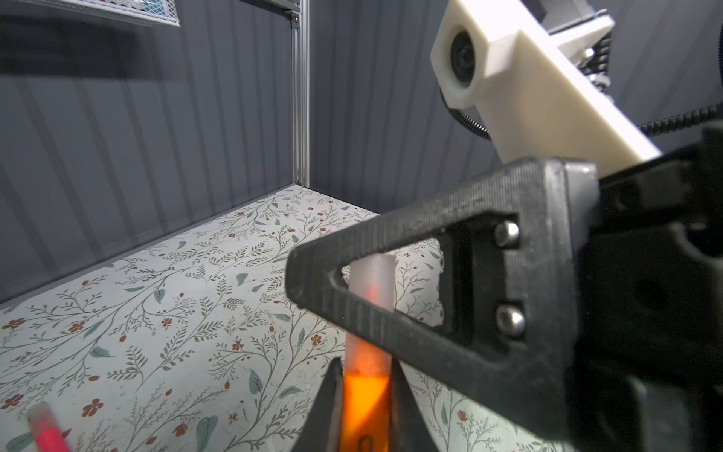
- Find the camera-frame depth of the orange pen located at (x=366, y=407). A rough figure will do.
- ~7 centimeters
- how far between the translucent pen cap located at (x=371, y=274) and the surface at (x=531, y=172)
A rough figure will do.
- ~5 centimeters
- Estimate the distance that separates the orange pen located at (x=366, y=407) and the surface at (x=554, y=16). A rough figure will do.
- ~13 centimeters
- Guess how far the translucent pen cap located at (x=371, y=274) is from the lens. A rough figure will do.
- ~8 centimeters
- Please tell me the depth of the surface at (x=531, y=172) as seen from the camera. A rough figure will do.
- ~7 centimeters
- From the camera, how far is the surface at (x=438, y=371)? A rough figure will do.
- ~7 centimeters
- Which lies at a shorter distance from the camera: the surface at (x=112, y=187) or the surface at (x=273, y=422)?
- the surface at (x=273, y=422)
